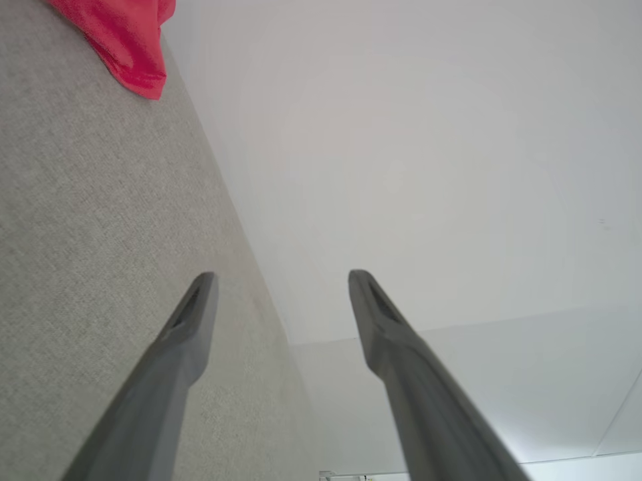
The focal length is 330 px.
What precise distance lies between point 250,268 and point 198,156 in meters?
0.16

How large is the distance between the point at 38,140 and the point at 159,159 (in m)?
0.10

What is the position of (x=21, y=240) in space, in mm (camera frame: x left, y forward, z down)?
(133, 130, 0)

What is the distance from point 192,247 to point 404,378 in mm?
237

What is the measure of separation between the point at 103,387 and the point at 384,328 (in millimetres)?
164

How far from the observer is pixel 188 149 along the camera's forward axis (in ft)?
1.02

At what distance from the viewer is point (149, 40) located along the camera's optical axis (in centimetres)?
20.6

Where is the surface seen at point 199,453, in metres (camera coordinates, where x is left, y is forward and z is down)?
(0.089, 0.234, 0.157)

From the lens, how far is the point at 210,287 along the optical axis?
9.6 centimetres

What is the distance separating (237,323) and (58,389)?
0.20 m

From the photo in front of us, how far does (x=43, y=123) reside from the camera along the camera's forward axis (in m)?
0.15

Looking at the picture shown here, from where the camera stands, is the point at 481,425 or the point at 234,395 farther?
the point at 234,395

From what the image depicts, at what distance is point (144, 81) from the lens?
0.23 metres

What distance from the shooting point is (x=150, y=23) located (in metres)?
0.20

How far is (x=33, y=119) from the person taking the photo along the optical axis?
14.3 centimetres

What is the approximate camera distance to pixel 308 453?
543 millimetres

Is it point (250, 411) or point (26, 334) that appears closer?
point (26, 334)

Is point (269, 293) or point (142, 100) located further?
point (269, 293)

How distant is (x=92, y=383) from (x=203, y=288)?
11.9 centimetres

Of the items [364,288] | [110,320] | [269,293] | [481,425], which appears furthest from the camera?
[269,293]

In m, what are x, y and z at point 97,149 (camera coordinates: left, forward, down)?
(0.135, 0.182, -0.055)

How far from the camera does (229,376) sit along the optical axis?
0.968ft

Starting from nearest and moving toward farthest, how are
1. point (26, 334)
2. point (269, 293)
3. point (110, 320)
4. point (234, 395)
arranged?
point (26, 334) < point (110, 320) < point (234, 395) < point (269, 293)
